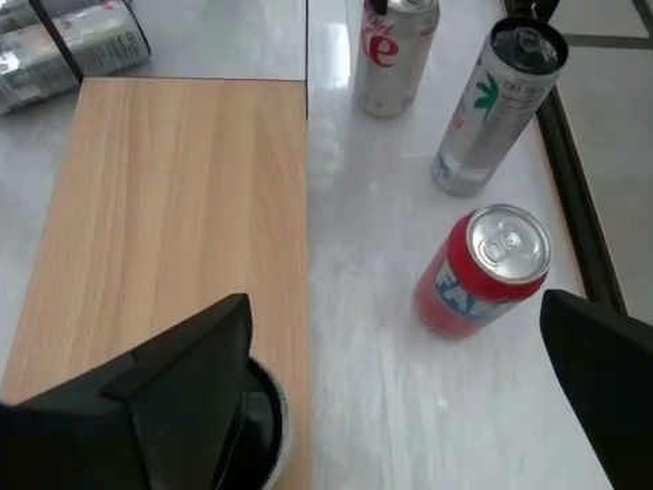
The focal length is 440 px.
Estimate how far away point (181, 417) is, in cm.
7.0
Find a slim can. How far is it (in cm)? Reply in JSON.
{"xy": [523, 56], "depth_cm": 29.5}
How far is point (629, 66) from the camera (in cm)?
179.2
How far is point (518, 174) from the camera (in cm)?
44.8
